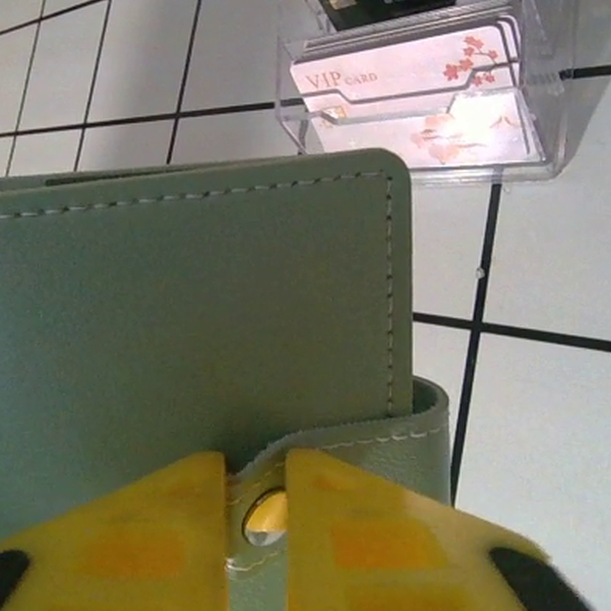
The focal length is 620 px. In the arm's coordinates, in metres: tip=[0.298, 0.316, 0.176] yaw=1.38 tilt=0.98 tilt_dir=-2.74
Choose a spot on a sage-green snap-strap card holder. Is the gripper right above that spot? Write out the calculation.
Sage-green snap-strap card holder: pixel (111, 324)
Where the gripper would land: (559, 460)
Gap right in the image: about -0.004 m
Gap up in the image: about 0.022 m
Image right, in the arm's axes = (cos(yaw), sin(yaw)) = (cos(1.38), sin(1.38)) = (0.190, 0.982)
Image up, in the arm's axes = (-sin(yaw), cos(yaw)) = (-0.982, 0.190)
Move = gap right * image right + gap up * image up = -0.004 * (0.190, 0.982) + 0.022 * (-0.982, 0.190) = (-0.022, 0.000) m
New position = tip + move = (0.298, 0.316) + (-0.022, 0.000) = (0.276, 0.316) m
Distance to move = sqrt((-0.022)^2 + 0.000^2) = 0.022 m
Lined up (within 0.02 m)? 0.022 >= 0.02, so no
